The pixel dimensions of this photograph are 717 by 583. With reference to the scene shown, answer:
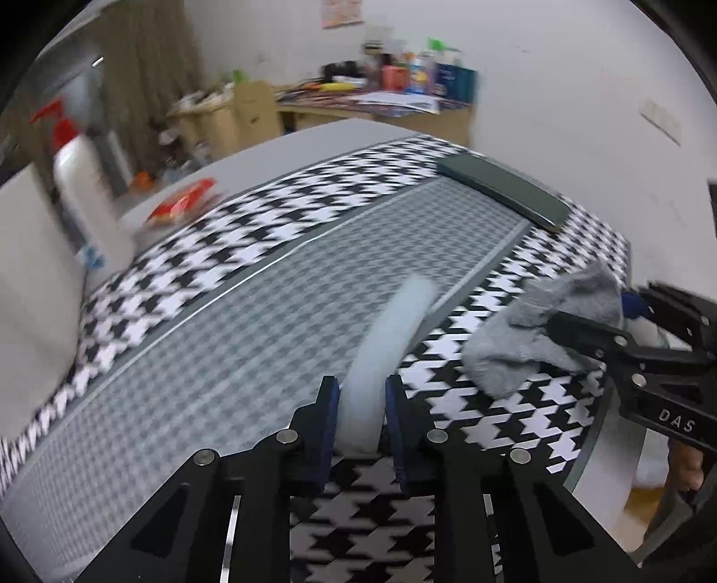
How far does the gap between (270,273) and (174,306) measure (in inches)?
3.05

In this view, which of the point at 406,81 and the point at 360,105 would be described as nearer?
the point at 360,105

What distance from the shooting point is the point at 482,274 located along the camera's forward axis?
18.2 centimetres

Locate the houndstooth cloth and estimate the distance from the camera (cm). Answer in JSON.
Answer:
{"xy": [278, 215], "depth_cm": 22.9}

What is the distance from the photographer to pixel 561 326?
0.12 m

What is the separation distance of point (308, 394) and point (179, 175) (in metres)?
2.44

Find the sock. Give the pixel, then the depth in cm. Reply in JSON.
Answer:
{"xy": [538, 332], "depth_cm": 12.7}

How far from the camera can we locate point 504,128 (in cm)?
73.8

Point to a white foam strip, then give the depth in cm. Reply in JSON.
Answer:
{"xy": [395, 332], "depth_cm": 14.7}

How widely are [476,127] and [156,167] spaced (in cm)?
318.9

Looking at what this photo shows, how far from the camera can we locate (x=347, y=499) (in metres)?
0.10

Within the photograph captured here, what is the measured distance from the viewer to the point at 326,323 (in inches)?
6.22

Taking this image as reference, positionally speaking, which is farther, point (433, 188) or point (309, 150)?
point (309, 150)

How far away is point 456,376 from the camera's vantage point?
136 mm

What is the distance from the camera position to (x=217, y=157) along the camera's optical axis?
146.7cm

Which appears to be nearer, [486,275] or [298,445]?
[298,445]

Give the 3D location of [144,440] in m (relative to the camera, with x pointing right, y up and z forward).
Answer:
(-0.124, -0.073, 0.109)

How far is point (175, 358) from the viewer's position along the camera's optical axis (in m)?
0.14

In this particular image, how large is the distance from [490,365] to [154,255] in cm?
28.6

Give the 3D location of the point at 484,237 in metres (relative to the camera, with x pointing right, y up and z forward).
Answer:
(0.104, 0.063, 0.208)
